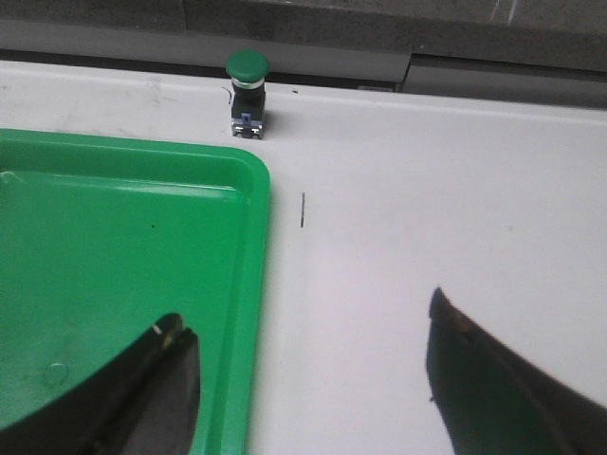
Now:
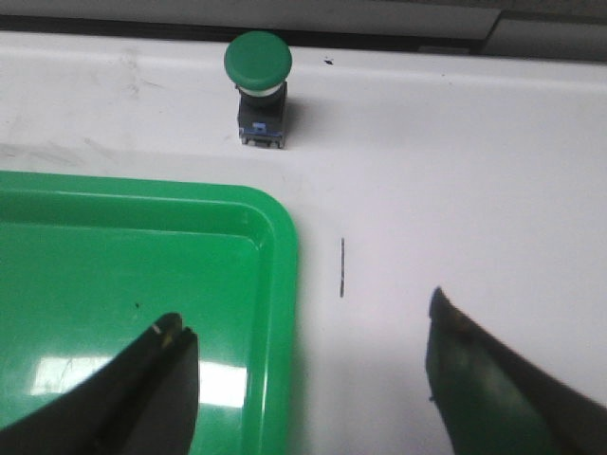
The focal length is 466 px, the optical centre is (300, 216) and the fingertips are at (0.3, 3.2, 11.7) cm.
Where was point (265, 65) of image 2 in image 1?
[251, 64]
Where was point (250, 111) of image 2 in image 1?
[240, 104]
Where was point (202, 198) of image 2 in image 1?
[203, 153]
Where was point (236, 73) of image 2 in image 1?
[231, 69]
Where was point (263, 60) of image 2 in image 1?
[250, 61]
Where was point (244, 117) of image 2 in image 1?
[235, 108]
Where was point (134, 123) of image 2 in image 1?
[155, 121]
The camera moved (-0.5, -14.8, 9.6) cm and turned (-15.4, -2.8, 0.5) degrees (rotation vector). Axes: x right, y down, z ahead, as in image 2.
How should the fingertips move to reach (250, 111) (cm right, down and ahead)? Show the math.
Same point in image 1: (240, 104)
Lens distortion: small
Corrected for the turn = (240, 104) rotated by (15.4, 2.8, -0.5) degrees = (256, -40)
Shift in y = -40 − 111 = -151 px
Pixels from centre = -40 − 216 = -256 px
Depth = (focal length × move down − pixels from centre × move ahead) ÷ shift = (466 × (-14.8) − (-256) × 9.6) ÷ (-151) = (-6896.8 − (-2457.6)) ÷ (-151) = -4439.2 ÷ (-151) = 29.4 cm
Right of the camera = (x − centre x) × depth ÷ focal length = (250 − 300) × 29.4 ÷ 466 = -3.2 cm
Down from the camera = (y − centre y) × depth ÷ focal length = (111 − 216) × 29.4 ÷ 466 = -6.6 cm
From the fingertips = (right, down, depth) − fingertips = (-3.2, -6.6, 29.4) − (0.3, 3.2, 11.7) = (-3.5, -9.8, 17.7) cm
Would the fingertips close on that exact spot? no
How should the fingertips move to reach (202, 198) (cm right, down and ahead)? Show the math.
Same point in image 1: (203, 153)
Lens distortion: small
Corrected for the turn = (203, 153) rotated by (15.4, 2.8, -0.5) degrees = (219, 19)
Shift in y = 19 − 198 = -179 px
Pixels from centre = 19 − 216 = -197 px
Depth = (focal length × move down − pixels from centre × move ahead) ÷ shift = (466 × (-14.8) − (-197) × 9.6) ÷ (-179) = (-6896.8 − (-1891.2)) ÷ (-179) = -5005.6 ÷ (-179) = 28.0 cm
Right of the camera = (x − centre x) × depth ÷ focal length = (202 − 300) × 28.0 ÷ 466 = -5.9 cm
Down from the camera = (y − centre y) × depth ÷ focal length = (198 − 216) × 28.0 ÷ 466 = -1.1 cm
From the fingertips = (right, down, depth) − fingertips = (-5.9, -1.1, 28.0) − (0.3, 3.2, 11.7) = (-6.2, -4.3, 16.3) cm
Would the fingertips close on that exact spot? no
